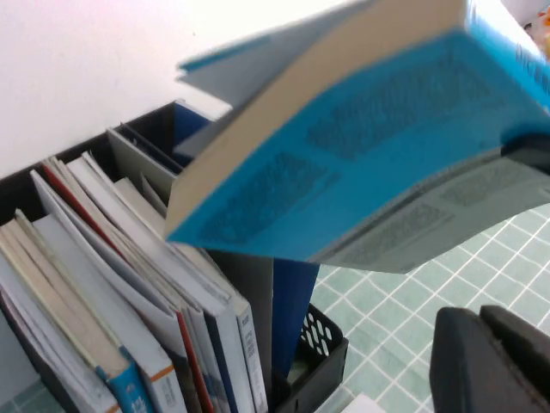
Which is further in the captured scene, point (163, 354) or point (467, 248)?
point (467, 248)

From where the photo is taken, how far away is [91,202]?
1.312ft

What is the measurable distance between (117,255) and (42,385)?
1.170 feet

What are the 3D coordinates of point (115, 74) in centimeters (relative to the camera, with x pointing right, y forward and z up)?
(-15.4, 50.2, 13.2)

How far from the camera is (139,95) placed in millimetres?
533

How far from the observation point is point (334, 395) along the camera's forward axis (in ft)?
1.99

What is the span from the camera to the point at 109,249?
367mm

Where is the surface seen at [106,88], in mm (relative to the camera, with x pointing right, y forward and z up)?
(-162, 502, 119)

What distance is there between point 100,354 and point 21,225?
0.14m

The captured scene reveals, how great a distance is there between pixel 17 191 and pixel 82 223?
0.357 feet

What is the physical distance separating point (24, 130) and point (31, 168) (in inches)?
1.68

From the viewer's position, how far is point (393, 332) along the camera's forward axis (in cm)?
66.7

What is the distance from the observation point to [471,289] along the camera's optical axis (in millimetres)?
711

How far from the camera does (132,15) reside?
19.06 inches

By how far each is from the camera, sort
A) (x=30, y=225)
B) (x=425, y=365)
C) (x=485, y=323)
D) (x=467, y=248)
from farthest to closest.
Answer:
(x=467, y=248), (x=425, y=365), (x=30, y=225), (x=485, y=323)

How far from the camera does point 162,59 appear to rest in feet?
1.75

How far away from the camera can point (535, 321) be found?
0.67 m

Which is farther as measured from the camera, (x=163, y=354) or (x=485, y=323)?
(x=163, y=354)

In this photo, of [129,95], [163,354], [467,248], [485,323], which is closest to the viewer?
[485,323]

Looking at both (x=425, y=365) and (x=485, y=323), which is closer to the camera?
(x=485, y=323)

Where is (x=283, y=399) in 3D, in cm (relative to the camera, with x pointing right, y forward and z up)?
(0.6, 51.8, -18.4)

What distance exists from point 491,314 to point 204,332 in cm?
26.4

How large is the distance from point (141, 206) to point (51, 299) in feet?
0.31
